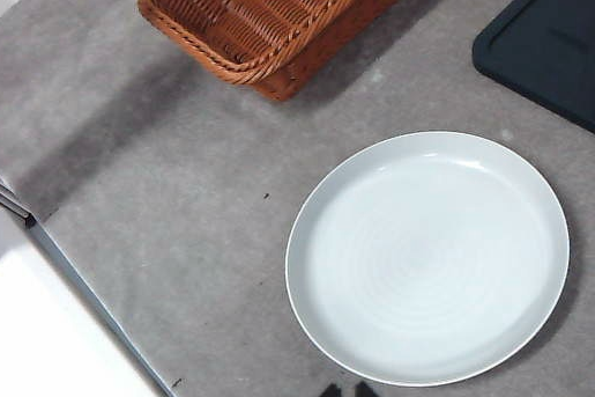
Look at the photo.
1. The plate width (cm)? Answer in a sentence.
From the image, the width of the plate is estimated at 18.5 cm.
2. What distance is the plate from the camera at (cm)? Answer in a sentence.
The estimated depth of the plate from the camera is 35.6 cm.
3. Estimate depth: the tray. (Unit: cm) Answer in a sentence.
The tray is at a depth of 39.1 cm.
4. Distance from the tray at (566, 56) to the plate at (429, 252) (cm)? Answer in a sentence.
The plate and the tray are 18.7 cm apart.
